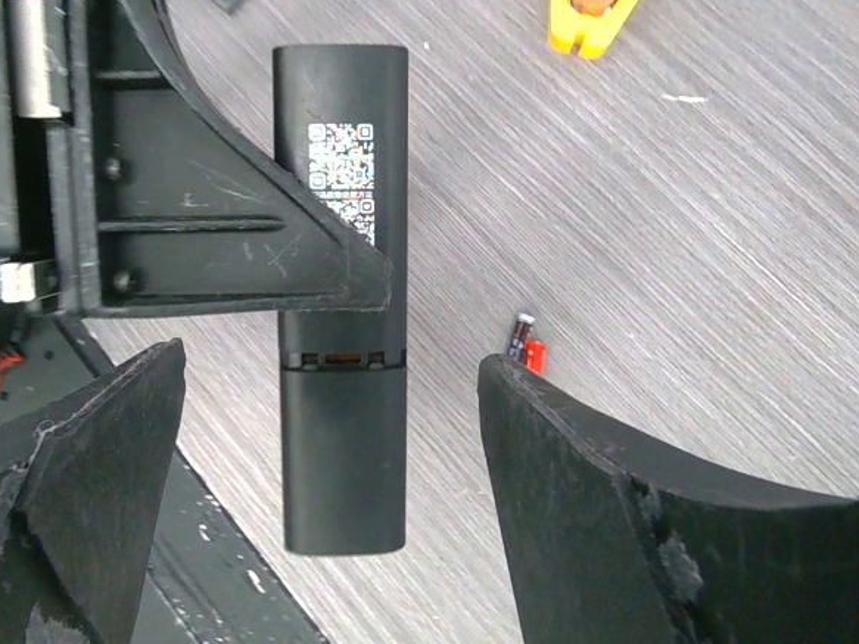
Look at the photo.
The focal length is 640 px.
1. From the jaws, how far left or right is the orange battery at column 534, row 348? (in cm) Leave out the unit. Positive means right.
+11.4
2. How far does the TCP still need to travel forward to reach the level of the orange battery at column 534, row 348? (in cm) Leave out the unit.
12.7
